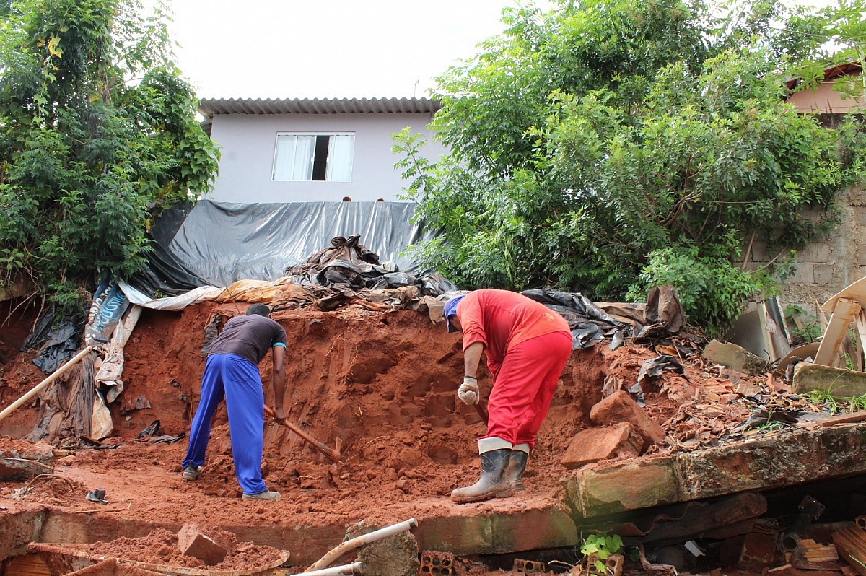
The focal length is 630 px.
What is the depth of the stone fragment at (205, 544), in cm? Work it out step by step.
Opposite edges: (180, 528), (221, 561)
Physical span ≈ 28.6 cm
Span in pixels = sqrt((221 - 180)^2 + (561 - 528)^2) = 53 px
Depth = focal length * physical span / span in pixels = 630 * 28.6 / 53 = 340.0 cm
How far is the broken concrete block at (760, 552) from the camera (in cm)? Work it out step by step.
Opposite edges: (741, 552), (778, 552)
Physical span ≈ 21.2 cm
Span in pixels = 778 - 741 = 37 px
Depth = focal length * physical span / span in pixels = 630 * 21.2 / 37 = 361.0 cm
